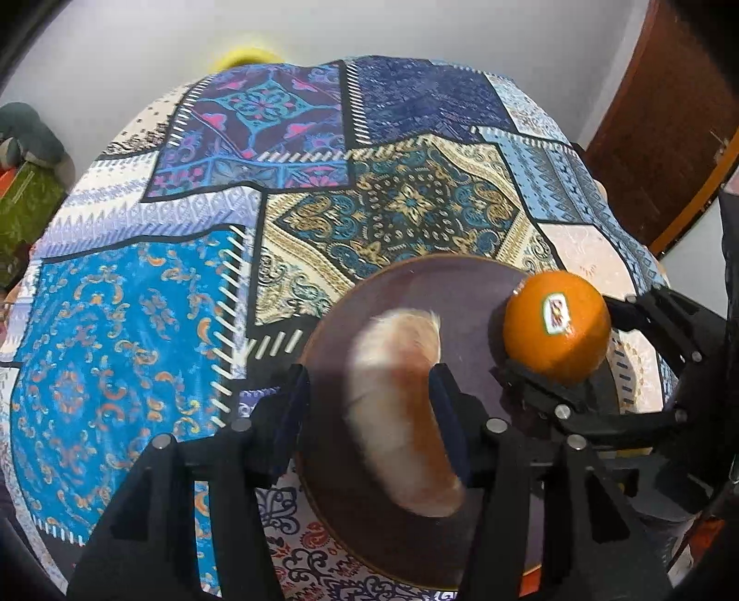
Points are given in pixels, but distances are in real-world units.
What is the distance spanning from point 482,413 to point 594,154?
220.1cm

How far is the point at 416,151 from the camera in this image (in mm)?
232

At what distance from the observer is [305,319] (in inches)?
6.29

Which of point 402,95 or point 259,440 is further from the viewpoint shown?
point 402,95

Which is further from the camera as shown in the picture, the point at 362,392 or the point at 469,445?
the point at 362,392

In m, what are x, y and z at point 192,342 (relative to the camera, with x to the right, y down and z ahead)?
(-0.106, 0.026, 0.145)

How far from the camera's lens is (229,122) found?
22.1 centimetres

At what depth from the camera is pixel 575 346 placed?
11.1 centimetres

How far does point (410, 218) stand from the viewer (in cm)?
20.3

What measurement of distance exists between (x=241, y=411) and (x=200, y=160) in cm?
21.6

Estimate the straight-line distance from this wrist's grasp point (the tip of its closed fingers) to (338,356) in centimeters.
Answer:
1.7

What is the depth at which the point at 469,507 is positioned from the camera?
4.13 inches

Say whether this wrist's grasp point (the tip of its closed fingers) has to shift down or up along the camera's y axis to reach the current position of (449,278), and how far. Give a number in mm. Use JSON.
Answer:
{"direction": "up", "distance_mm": 47}

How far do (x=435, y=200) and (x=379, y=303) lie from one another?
11.1 centimetres

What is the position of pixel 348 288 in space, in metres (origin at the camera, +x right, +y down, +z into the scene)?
(-0.014, -0.006, 0.179)

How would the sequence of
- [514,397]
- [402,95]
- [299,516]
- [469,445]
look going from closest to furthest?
[469,445], [299,516], [514,397], [402,95]

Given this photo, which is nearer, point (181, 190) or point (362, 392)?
point (362, 392)

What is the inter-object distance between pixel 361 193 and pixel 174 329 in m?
0.17

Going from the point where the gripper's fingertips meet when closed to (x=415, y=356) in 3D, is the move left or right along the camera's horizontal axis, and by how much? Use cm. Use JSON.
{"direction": "right", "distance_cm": 2.2}

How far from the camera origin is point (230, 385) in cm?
13.8

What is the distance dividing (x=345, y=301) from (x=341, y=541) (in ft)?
0.39

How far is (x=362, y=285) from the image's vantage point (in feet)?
0.52

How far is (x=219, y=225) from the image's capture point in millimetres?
185

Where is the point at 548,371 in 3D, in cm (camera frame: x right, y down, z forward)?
(8.9, 3.6, 11.8)

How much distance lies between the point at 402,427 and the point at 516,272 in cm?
12.5

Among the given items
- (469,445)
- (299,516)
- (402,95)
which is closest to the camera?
(469,445)

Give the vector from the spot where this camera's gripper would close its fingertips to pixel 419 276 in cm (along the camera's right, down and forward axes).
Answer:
(2.9, -4.7, 3.6)
